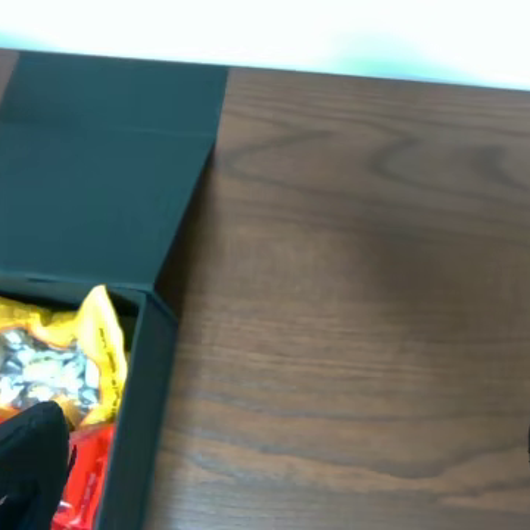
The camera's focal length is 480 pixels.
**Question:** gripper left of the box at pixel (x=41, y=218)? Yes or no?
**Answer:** no

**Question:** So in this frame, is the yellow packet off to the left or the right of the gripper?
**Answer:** left

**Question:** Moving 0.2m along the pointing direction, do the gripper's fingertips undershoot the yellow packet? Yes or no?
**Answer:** no

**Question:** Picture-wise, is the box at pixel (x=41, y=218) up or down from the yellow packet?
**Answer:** up

